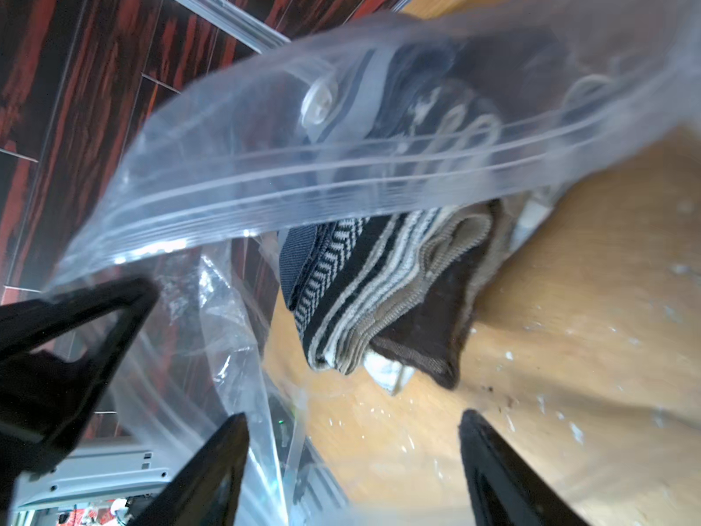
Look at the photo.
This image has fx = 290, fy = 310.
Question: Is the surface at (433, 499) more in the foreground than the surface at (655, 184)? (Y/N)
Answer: N

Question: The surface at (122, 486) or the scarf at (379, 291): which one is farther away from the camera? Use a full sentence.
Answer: Of the pair the surface at (122, 486) and the scarf at (379, 291), the one farther out is the surface at (122, 486).

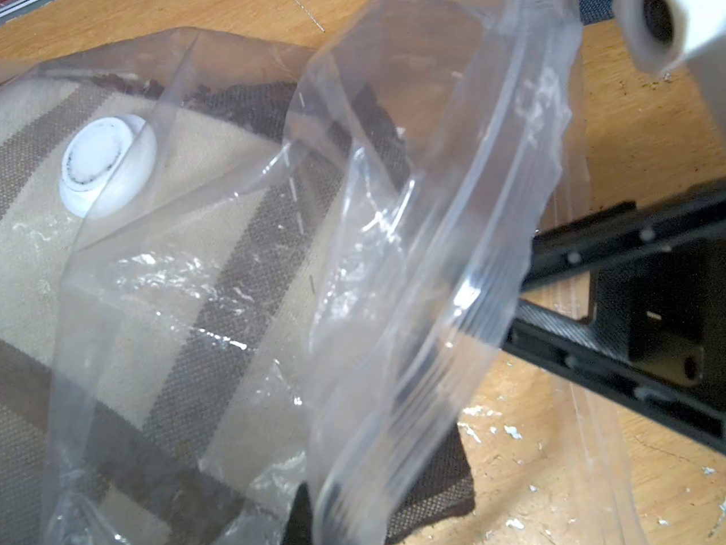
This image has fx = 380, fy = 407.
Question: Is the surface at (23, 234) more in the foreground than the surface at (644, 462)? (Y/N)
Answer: Y

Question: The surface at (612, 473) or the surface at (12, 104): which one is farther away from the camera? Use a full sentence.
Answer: Of the pair the surface at (612, 473) and the surface at (12, 104), the one farther out is the surface at (612, 473).

